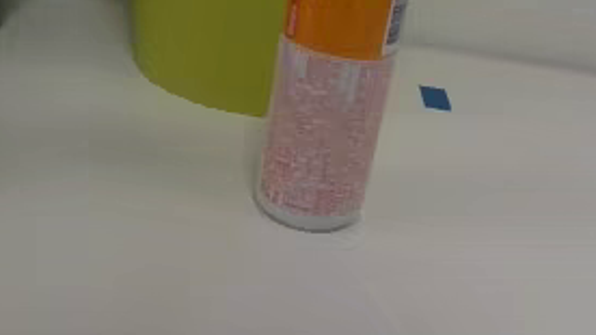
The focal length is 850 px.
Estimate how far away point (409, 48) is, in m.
0.657
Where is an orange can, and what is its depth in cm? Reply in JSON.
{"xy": [335, 74], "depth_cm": 35.7}
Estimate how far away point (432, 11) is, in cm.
65.9
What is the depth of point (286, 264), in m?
0.369
